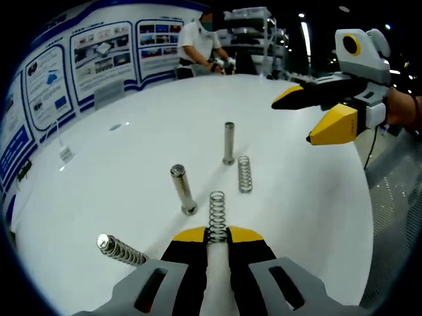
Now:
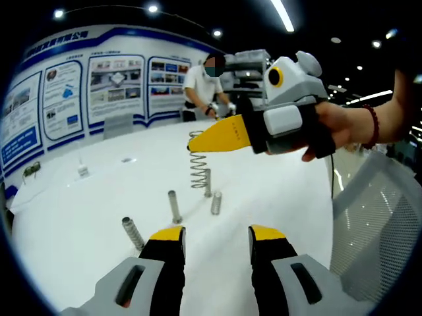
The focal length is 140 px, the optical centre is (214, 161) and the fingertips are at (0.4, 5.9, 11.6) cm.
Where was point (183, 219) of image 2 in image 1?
[198, 205]
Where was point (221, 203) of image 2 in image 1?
[250, 174]
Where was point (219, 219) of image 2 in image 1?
[253, 200]
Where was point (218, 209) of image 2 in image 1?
[248, 184]
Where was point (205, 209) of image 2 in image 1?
[228, 182]
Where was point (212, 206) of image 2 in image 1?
[240, 180]
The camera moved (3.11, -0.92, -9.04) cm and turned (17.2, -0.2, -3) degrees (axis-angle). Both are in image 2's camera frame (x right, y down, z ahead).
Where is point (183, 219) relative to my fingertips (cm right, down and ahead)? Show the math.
Same point in image 1: (198, 205)
Lens distortion: too large to triangulate
Depth ≈ 21.4 cm
Right of the camera ≈ -5.1 cm
Down from the camera ≈ 9.6 cm
Offset = (right, down, depth) − fingertips = (-5.1, 9.6, 21.4) − (0.4, 5.9, 11.6) = (-5.5, 3.7, 9.8) cm
Would the fingertips close on that exact spot? no
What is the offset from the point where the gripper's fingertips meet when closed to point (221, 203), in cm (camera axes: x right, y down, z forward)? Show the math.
Same point in image 1: (250, 174)
Lens distortion: small
With the camera's turn undone = (250, 174) rotated by (-17.2, 0.2, 3) degrees = (251, 221)
Parallax in x = 251 − 221 = 30 px
Pixels from centre = 251 − 214 = 37 px
Depth = (focal length × move right − pixels from centre × move ahead) ÷ parallax = (140 × 3.11 − 37 × (-9.04)) ÷ 30 = (435.4 − (-334.48)) ÷ 30 = 769.88 ÷ 30 = 25.7 cm
Right of the camera ≈ 1.3 cm
Down from the camera ≈ 7.9 cm
Offset = (right, down, depth) − fingertips = (1.3, 7.9, 25.7) − (0.4, 5.9, 11.6) = (0.9, 2.0, 14.1) cm
Would the fingertips close on that exact spot? no
